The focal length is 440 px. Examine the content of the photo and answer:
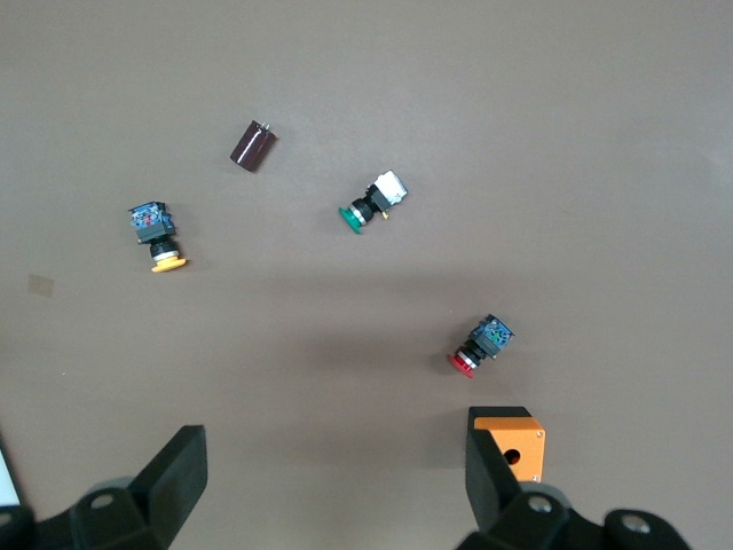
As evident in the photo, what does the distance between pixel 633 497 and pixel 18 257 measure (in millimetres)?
869

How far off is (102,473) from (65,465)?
0.049m

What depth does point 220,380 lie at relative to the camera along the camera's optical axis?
572mm

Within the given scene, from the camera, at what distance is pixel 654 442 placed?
0.598m

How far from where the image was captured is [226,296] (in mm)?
553

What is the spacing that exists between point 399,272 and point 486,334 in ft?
0.425

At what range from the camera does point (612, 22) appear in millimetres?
506

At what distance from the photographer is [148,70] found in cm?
50.6

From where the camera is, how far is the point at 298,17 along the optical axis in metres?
0.499

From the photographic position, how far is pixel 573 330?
569 mm

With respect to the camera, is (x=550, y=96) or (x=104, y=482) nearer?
(x=550, y=96)

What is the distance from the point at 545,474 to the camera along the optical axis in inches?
23.75

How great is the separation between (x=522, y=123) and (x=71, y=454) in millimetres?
717

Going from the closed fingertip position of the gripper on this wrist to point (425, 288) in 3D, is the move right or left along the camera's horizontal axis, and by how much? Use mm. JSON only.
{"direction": "right", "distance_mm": 81}

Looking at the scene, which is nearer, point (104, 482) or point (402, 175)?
point (402, 175)

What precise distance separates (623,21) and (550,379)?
17.32 inches

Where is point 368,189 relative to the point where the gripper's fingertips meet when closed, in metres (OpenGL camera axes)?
(0.009, 0.161, -0.352)

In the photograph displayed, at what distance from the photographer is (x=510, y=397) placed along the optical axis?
0.583 meters

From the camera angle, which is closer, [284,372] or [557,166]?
[557,166]

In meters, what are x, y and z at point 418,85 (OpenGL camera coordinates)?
(0.057, 0.223, -0.514)

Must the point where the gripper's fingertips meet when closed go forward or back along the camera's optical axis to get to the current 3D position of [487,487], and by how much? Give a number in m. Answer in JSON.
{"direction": "back", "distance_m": 0.043}

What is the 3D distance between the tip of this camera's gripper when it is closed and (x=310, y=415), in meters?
0.441

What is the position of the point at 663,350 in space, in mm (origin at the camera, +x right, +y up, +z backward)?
(386, -96, -576)

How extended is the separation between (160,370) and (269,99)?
36.6 cm

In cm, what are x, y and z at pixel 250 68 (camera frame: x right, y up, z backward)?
(-13.7, 24.0, -50.8)
